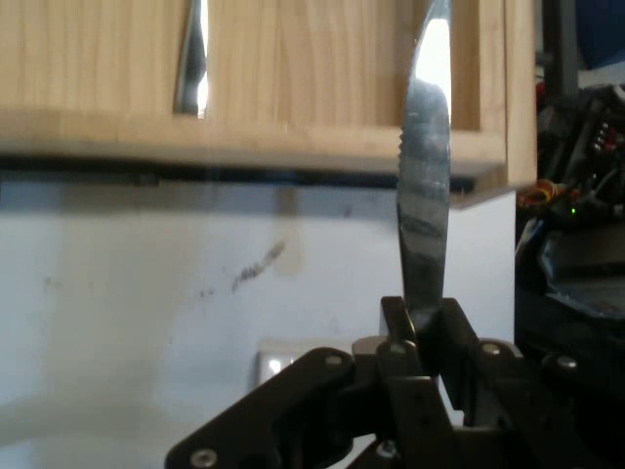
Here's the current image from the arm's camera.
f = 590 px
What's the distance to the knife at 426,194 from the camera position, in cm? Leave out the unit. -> 16.7
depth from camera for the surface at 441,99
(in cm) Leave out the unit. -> 16.0
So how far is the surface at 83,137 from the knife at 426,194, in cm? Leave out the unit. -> 20.4
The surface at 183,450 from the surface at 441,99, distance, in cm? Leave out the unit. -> 11.0
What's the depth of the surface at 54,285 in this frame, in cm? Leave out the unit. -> 38.3
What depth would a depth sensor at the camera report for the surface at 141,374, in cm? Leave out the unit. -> 38.3
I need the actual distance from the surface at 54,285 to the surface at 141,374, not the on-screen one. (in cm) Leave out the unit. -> 8.0
